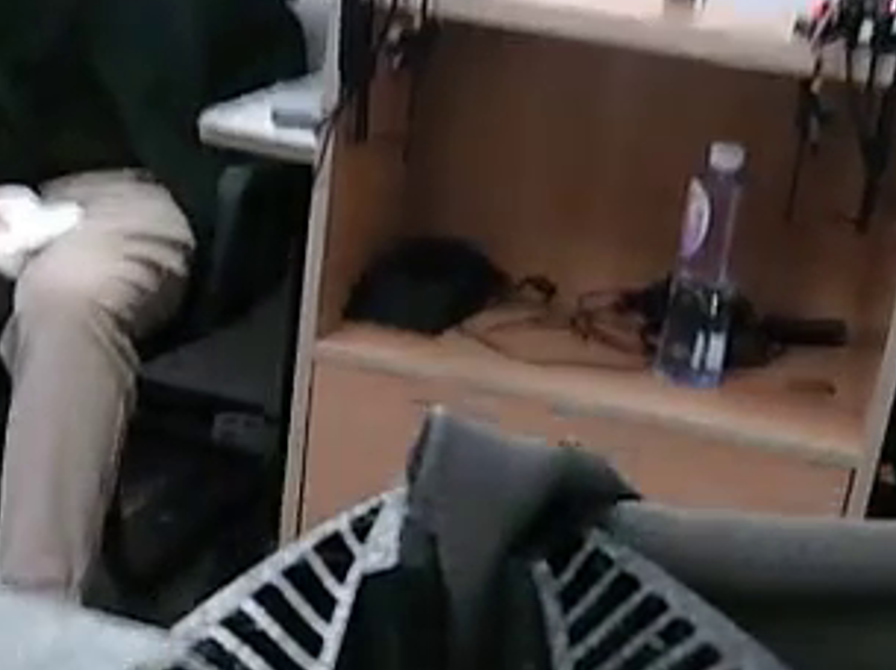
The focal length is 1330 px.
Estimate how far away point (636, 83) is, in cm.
129.2
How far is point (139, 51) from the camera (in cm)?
158.0
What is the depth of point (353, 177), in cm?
124.5
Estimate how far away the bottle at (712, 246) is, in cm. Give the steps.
True size ≈ 22.0 cm
Opposite edges: (685, 382), (733, 143)
Size in the image = √((733 - 685)² + (382 - 143)²) = 244 px
Distance from the camera = focal length · true size / size in the image = 1330 · 22.0 / 244 = 119.9 cm
